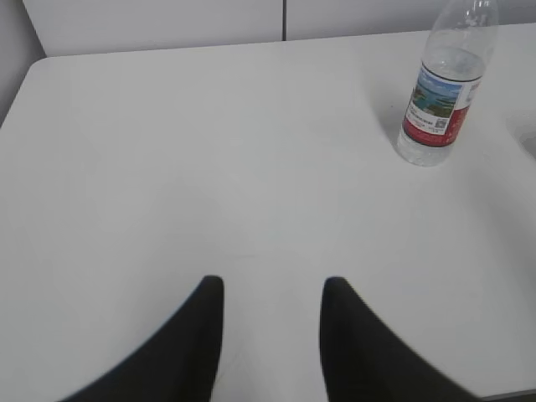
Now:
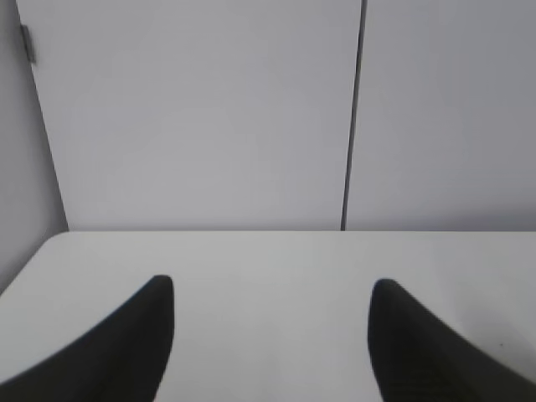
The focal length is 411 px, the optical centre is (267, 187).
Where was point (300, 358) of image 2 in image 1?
[247, 126]
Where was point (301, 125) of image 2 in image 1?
out of view
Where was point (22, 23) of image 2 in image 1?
out of view
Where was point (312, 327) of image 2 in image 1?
[257, 109]
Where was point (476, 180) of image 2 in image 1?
out of view
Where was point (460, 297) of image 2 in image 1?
[369, 80]
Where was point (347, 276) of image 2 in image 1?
[285, 74]
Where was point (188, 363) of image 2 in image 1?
[167, 135]
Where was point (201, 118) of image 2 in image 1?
out of view
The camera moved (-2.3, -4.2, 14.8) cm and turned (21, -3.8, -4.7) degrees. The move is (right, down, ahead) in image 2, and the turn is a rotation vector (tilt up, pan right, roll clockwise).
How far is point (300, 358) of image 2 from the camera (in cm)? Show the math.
Same point in image 1: (247, 126)
Lens distortion: small
With the camera's turn undone = (247, 126) rotated by (-21, 3.8, 4.7) degrees = (273, 278)
Shift in y = 278 - 358 = -80 px
Pixels from centre = 278 - 187 = 91 px
Depth = (focal length * move down - pixels from centre * move ahead) / shift = (411 * (-4.2) - 91 * 14.8) / (-80) = (-1726.2 - 1346.8) / (-80) = -3073 / (-80) = 38.4 cm
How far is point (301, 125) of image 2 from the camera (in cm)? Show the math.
Same point in image 1: out of view, so can't triangulate
Depth by eye ~ 54.4 cm
